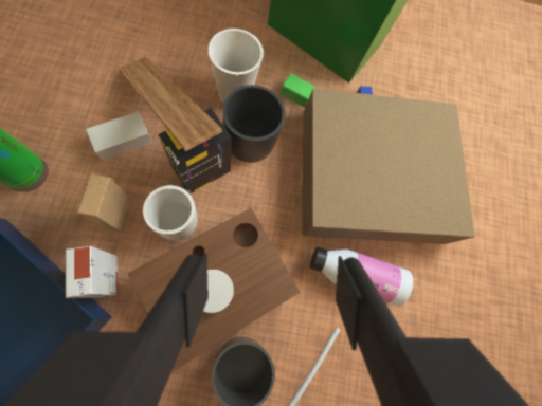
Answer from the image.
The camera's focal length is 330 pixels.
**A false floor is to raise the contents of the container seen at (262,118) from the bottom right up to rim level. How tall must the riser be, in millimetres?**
74

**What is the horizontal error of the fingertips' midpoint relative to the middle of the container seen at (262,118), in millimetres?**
215

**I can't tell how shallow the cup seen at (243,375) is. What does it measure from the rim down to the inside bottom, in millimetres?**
56

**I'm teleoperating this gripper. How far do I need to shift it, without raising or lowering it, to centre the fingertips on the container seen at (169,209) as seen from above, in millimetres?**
129

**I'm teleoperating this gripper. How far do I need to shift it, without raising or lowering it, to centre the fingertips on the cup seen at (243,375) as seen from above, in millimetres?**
89

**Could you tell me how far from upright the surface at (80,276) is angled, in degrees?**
90

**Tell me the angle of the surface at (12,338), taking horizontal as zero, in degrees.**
0

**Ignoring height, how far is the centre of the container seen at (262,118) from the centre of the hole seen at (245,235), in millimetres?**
149

